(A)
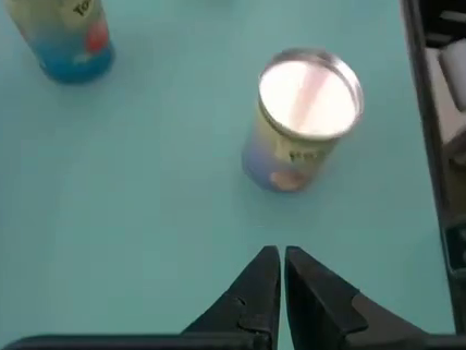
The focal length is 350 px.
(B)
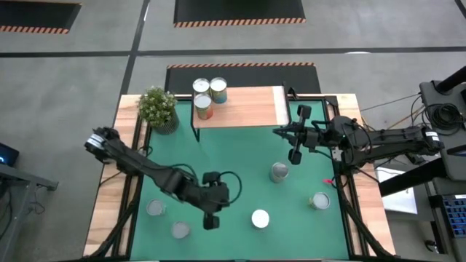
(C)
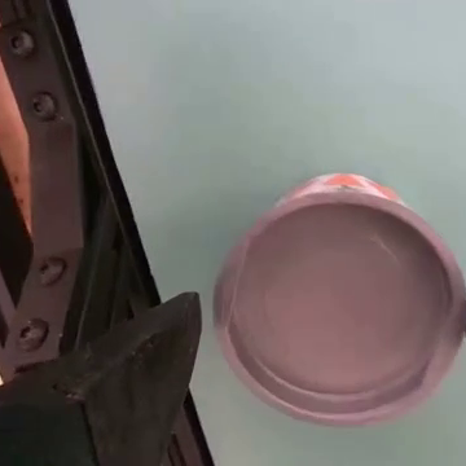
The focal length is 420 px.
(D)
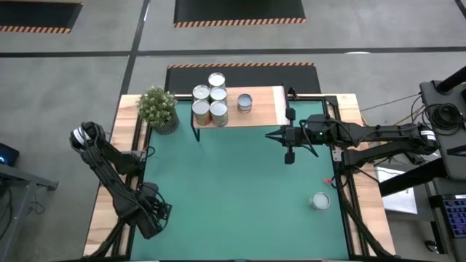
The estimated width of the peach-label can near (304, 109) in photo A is 2.3 in.
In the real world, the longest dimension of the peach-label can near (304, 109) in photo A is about 4.4 in.
